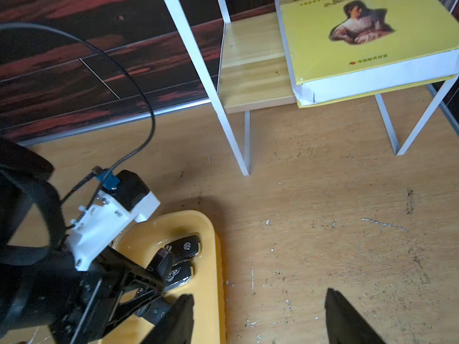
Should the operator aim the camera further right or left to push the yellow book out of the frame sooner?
left
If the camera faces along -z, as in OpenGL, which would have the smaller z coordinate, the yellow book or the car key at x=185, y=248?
the car key
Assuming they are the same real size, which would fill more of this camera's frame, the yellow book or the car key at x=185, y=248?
the yellow book
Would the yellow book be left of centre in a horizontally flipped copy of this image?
yes
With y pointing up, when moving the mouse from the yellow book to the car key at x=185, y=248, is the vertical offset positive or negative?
negative
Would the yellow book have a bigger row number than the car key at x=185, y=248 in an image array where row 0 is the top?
no
